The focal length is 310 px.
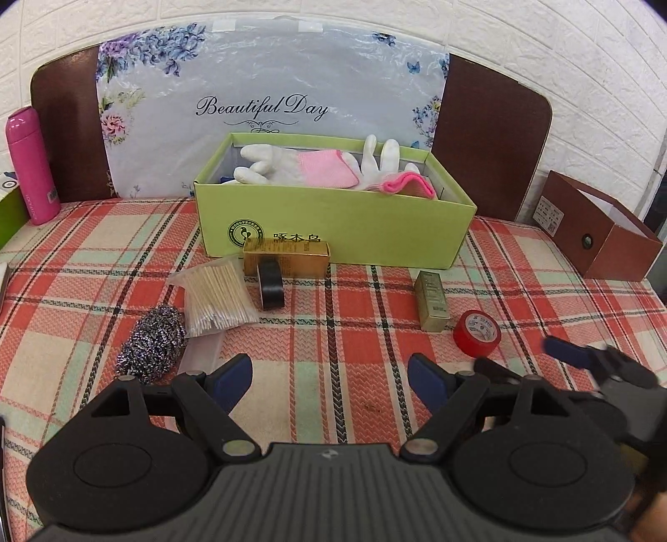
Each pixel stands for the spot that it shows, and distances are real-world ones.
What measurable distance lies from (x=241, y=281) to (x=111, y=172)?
32.2 cm

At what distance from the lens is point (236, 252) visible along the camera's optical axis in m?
0.31

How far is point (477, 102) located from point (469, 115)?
2.6cm

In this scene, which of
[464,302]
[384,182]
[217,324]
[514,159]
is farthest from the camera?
[514,159]

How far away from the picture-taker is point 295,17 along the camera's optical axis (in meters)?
0.28

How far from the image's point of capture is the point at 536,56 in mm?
305

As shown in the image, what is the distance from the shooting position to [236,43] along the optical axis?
11.13 inches

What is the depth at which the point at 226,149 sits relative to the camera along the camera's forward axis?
334 millimetres

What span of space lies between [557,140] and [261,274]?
55.4 centimetres

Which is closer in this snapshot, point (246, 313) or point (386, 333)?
point (246, 313)

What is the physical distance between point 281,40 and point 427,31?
0.646ft

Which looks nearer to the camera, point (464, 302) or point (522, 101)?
point (464, 302)

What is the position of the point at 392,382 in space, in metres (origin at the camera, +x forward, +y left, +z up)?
(0.232, -0.050, -0.079)

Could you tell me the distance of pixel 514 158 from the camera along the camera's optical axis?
408mm

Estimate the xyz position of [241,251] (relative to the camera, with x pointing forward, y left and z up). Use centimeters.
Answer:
(30.7, 8.9, 3.1)

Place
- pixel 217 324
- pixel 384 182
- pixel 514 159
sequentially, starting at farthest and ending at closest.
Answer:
pixel 514 159 > pixel 384 182 > pixel 217 324

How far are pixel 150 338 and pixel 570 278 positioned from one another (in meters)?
0.53

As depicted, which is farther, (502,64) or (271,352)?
(502,64)

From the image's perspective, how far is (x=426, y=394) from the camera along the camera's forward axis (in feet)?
0.38

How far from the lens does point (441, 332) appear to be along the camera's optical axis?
0.916 feet

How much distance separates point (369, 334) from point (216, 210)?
0.587ft

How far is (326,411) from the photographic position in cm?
20.9

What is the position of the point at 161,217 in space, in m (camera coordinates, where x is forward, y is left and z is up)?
(0.356, 0.218, 0.085)
